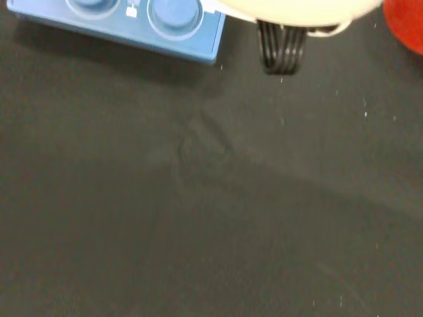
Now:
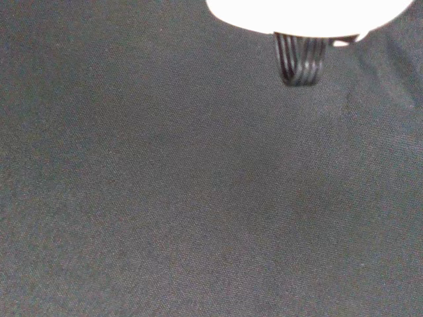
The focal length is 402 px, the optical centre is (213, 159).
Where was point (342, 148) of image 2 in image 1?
[179, 184]
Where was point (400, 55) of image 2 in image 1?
[211, 122]
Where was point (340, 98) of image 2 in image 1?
[174, 152]
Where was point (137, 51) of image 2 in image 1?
[28, 137]
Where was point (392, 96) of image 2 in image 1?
[209, 147]
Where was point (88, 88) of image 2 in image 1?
out of view
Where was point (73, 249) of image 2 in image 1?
out of view
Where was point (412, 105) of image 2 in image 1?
[224, 151]
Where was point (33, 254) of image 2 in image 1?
out of view
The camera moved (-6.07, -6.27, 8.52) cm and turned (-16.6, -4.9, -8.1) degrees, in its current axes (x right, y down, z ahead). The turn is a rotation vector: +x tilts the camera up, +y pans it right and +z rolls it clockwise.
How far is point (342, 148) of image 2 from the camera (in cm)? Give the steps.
Same point in image 1: (179, 184)
Lens distortion: small
Corrected for the turn = (179, 184) rotated by (16.6, 4.9, 8.1) degrees = (218, 64)
Parallax in x = 218 − 342 = -124 px
Pixels from centre = 218 − 213 = 5 px
Depth = (focal length × move right − pixels from centre × move ahead) ÷ parallax = (402 × (-6.07) − 5 × 8.52) ÷ (-124) = (-2440.14 − 42.6) ÷ (-124) = -2482.74 ÷ (-124) = 20.0 cm
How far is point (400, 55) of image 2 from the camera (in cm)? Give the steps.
Same point in image 1: (211, 122)
Lens distortion: small
Corrected for the turn = (211, 122) rotated by (16.6, 4.9, 8.1) degrees = (261, 0)
Parallax in x = 261 − 400 = -139 px
Pixels from centre = 261 − 213 = 48 px
Depth = (focal length × move right − pixels from centre × move ahead) ÷ parallax = (402 × (-6.07) − 48 × 8.52) ÷ (-139) = (-2440.14 − 408.96) ÷ (-139) = -2849.1 ÷ (-139) = 20.5 cm
